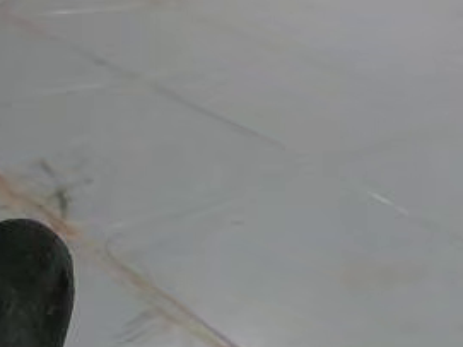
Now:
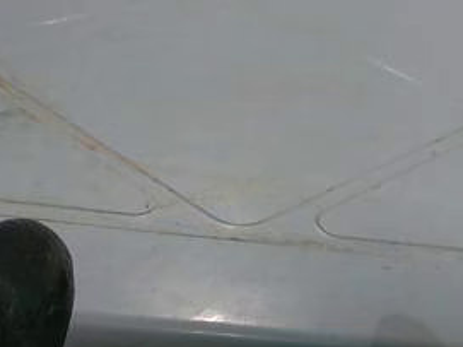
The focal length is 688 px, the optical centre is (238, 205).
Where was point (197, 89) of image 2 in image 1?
[307, 280]
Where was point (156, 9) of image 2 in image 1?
[256, 190]
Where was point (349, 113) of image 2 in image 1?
[446, 301]
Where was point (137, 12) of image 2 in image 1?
[240, 194]
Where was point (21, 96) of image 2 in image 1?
[155, 294]
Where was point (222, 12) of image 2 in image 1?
[316, 191]
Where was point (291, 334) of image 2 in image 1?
out of view
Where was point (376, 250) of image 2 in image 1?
out of view
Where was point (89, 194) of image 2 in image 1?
out of view
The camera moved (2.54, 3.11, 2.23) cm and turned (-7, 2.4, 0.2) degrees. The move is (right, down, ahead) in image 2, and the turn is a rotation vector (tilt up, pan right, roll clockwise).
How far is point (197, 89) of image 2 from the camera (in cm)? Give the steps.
In image 1: (307, 280)
Lens distortion: small
Without the rotation = (307, 280) rotated by (7, -2.4, -0.2) degrees = (278, 195)
Shift in y = 195 - 89 = 106 px
Pixels from centre = 195 - 205 = -10 px
Depth = (focal length * move down - pixels from centre * move ahead) / shift = (688 * 3.11 - (-10) * 2.23) / 106 = (2139.68 - (-22.3)) / 106 = 2161.98 / 106 = 20.4 cm
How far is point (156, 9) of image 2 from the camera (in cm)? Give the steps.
In image 1: (256, 190)
Lens distortion: small
Without the rotation = (256, 190) rotated by (7, -2.4, -0.2) degrees = (227, 105)
Shift in y = 105 - 9 = 96 px
Pixels from centre = 105 - 205 = -100 px
Depth = (focal length * move down - pixels from centre * move ahead) / shift = (688 * 3.11 - (-100) * 2.23) / 96 = (2139.68 - (-223)) / 96 = 2362.68 / 96 = 24.6 cm
